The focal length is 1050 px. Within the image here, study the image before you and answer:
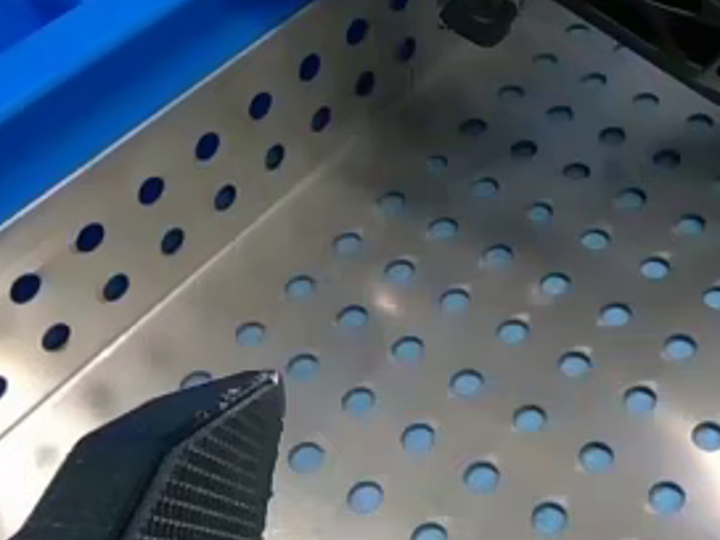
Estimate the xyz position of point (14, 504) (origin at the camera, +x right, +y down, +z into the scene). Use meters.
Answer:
(-0.067, 0.046, 0.216)

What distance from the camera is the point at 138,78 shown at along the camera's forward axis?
21.7cm

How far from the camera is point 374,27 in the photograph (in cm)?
25.8

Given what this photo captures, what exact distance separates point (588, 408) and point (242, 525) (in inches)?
5.03

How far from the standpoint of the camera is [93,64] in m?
0.207

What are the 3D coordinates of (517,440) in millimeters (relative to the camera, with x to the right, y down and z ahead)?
(31, 34, 205)

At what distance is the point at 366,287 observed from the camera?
0.238 meters

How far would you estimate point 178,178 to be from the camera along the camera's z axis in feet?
0.759

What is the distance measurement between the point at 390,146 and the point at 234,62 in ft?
0.177

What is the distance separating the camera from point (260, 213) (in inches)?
10.11

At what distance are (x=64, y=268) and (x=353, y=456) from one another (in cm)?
6.9

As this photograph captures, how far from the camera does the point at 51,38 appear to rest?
210mm

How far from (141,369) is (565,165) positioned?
109 millimetres

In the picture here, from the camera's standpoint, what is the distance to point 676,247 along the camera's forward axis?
0.232m

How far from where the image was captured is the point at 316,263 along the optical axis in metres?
0.245

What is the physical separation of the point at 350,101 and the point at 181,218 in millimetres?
54

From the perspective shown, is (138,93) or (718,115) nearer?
(138,93)

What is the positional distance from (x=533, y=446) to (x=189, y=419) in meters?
0.129

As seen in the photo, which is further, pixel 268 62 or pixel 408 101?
pixel 408 101

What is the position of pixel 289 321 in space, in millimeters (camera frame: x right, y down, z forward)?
(-15, 11, 235)
